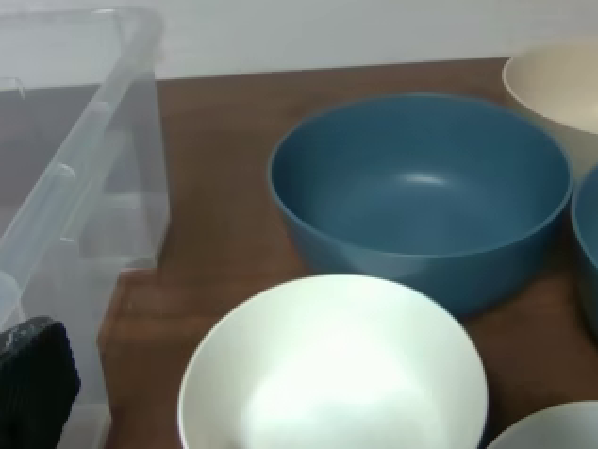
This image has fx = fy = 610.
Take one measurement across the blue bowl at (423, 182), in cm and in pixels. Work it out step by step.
Actual size ≈ 16.0 cm
Edge pixels: (276, 147), (555, 235)
Apparent size = sqrt((555 - 276)^2 + (235 - 147)^2) = 293 px
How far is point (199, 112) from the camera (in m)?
0.54
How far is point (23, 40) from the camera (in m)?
0.36
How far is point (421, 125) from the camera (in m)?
0.41
